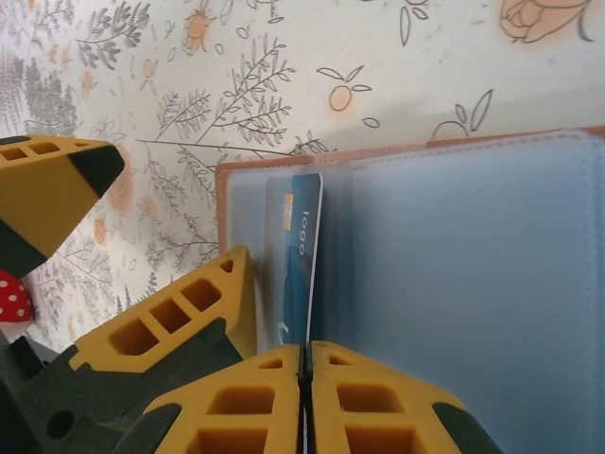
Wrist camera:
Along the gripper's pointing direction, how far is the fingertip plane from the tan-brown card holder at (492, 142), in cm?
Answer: About 2.3 cm.
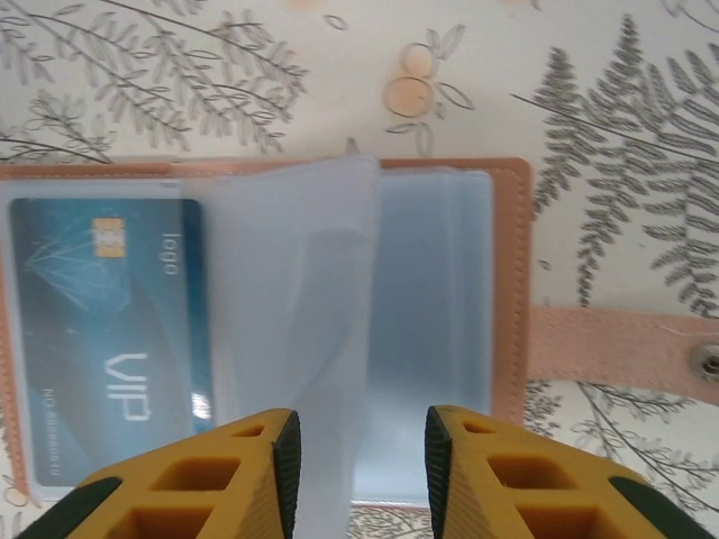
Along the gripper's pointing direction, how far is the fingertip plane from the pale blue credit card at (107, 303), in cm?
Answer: About 4.0 cm.
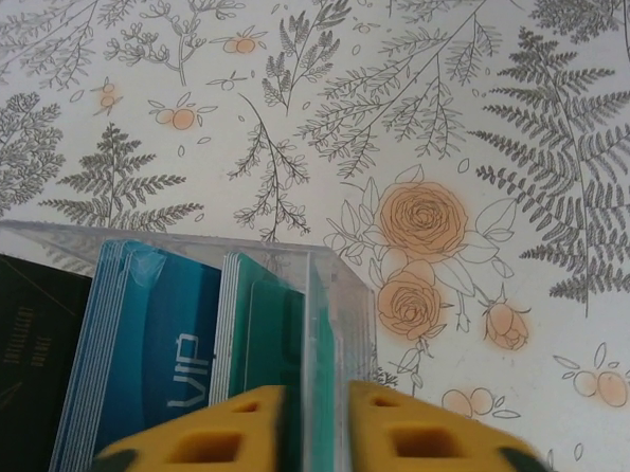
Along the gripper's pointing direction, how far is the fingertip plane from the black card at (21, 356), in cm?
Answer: About 1.4 cm.
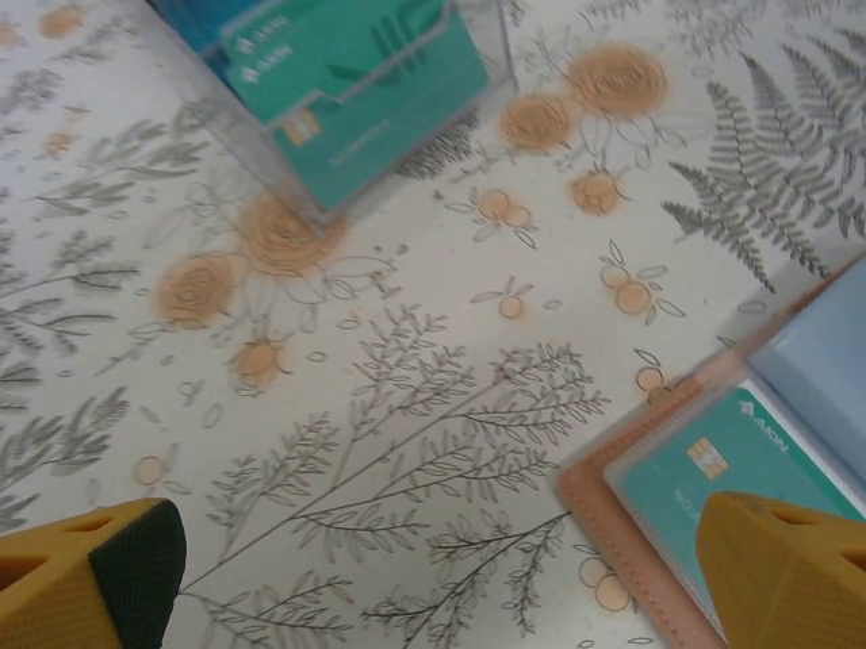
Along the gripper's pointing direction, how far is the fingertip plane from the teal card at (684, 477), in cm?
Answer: About 5.4 cm.
